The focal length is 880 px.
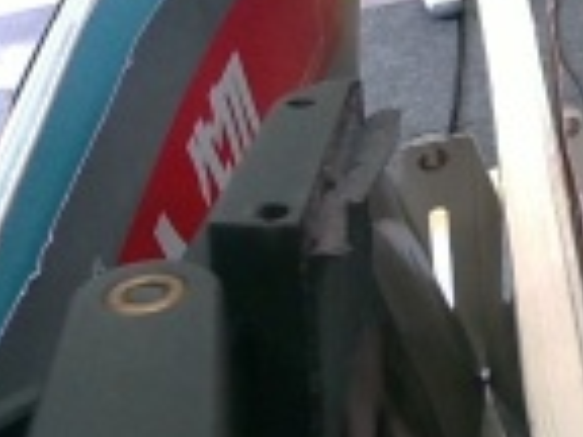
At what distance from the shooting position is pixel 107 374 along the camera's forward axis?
0.069 metres

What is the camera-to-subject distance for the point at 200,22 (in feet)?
0.499

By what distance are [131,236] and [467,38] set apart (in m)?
1.572

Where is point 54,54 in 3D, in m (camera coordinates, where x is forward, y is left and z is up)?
(0.129, 0.032, 0.023)

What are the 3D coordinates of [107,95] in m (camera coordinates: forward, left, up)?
(0.127, 0.024, 0.017)

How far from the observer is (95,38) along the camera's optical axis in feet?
0.431

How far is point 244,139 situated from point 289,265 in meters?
0.090

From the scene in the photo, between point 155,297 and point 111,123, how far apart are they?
0.172ft

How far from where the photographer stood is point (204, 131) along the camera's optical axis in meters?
0.151

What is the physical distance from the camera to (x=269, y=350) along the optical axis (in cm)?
8.0

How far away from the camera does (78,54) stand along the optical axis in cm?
12.9

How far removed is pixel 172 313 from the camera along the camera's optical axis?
0.075m

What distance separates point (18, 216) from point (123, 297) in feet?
0.124

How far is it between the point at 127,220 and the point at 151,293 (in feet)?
0.165

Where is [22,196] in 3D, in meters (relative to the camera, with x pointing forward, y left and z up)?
(0.113, 0.031, 0.003)

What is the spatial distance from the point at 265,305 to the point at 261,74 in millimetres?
101

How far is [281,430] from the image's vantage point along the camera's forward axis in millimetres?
82

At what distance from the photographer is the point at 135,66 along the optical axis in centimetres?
13.3
